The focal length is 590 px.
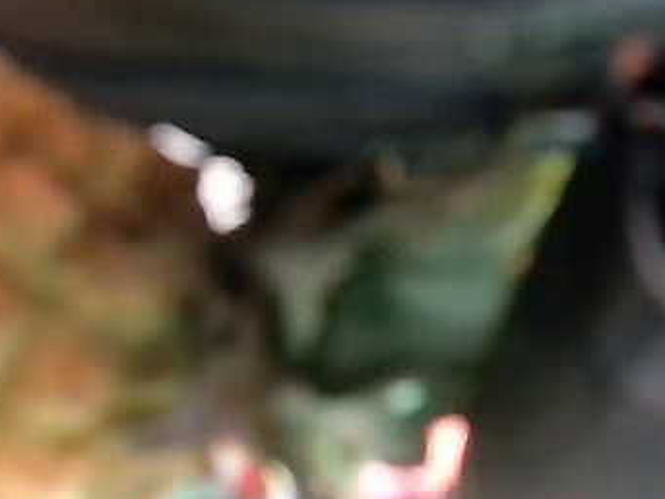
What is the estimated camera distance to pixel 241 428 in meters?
0.113

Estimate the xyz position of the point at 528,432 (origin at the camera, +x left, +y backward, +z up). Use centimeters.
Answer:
(-2.3, -6.4, -2.1)

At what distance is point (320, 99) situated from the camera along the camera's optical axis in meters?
0.066

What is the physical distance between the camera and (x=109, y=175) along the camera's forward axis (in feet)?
0.357

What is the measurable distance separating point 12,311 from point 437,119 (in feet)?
0.233

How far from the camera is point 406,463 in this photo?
10.1cm

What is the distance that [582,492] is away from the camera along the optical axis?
2.43 inches

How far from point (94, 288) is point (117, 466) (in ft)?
0.106

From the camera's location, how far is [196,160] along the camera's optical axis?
4.28 inches

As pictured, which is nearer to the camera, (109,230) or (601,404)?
(601,404)

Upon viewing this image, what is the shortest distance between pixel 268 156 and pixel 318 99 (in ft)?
0.060

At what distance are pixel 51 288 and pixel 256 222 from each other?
0.109 feet

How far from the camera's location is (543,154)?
0.080 meters

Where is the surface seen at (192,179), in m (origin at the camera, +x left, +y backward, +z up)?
(0.024, -0.116, 0.012)

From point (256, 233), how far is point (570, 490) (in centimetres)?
7.0

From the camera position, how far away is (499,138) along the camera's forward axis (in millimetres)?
74

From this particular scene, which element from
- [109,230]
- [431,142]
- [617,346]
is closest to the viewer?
[617,346]

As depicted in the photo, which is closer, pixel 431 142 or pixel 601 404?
pixel 601 404

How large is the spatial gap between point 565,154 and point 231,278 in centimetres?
6.4

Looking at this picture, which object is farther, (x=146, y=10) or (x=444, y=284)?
(x=444, y=284)

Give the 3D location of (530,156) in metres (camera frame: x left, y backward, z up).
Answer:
(-0.028, -0.082, 0.013)

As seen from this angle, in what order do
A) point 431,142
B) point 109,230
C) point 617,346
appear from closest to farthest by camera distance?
point 617,346 < point 431,142 < point 109,230

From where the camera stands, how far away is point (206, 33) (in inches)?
2.22
